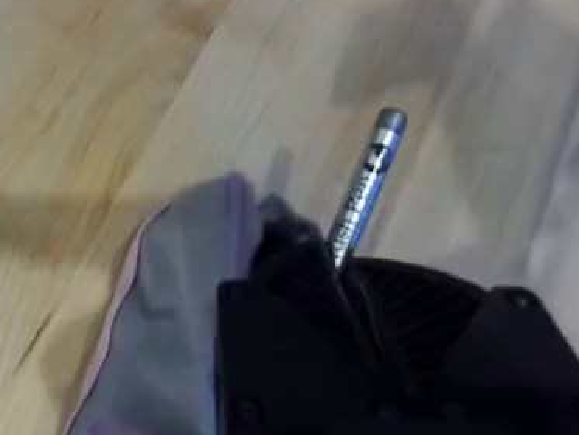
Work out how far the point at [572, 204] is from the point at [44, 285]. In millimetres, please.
317 millimetres
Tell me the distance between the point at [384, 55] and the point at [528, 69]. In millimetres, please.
103 millimetres
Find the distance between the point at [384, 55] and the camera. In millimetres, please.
352 millimetres
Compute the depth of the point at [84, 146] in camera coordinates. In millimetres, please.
274 millimetres
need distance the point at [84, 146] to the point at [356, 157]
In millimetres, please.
151 millimetres
